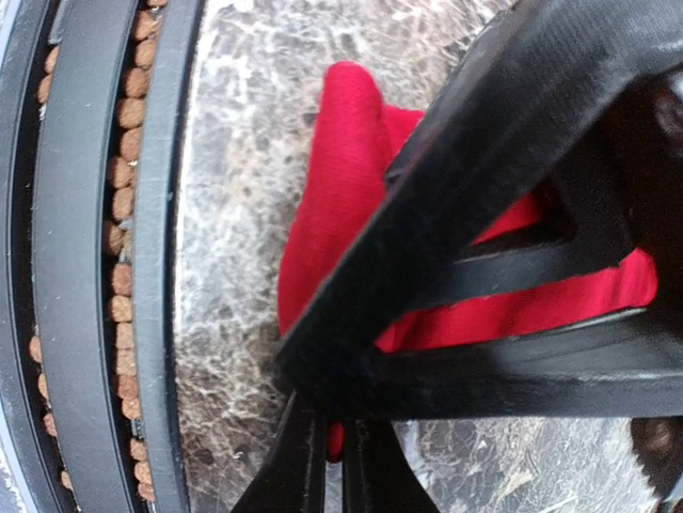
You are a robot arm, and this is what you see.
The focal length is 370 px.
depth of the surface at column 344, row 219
About 7.2 cm.
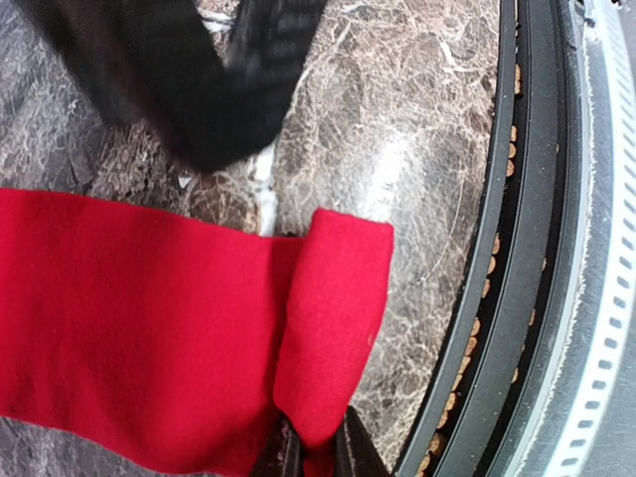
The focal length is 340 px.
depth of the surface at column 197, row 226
About 9.3 cm.
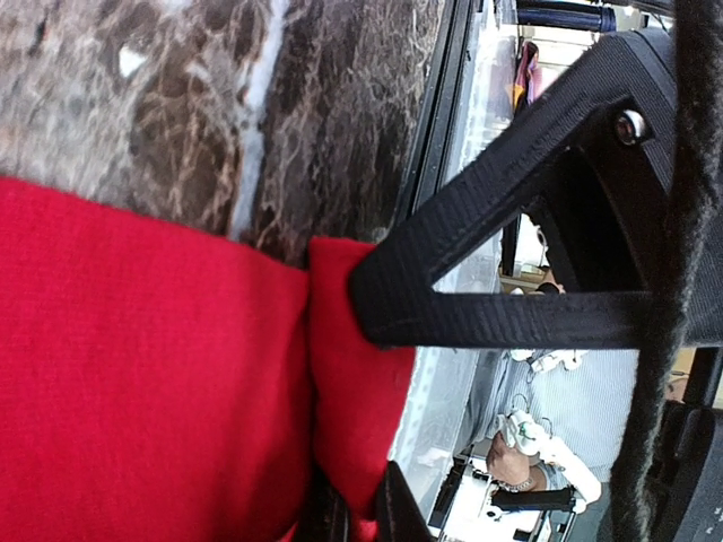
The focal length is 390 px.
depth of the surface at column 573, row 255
About 10.0 cm.
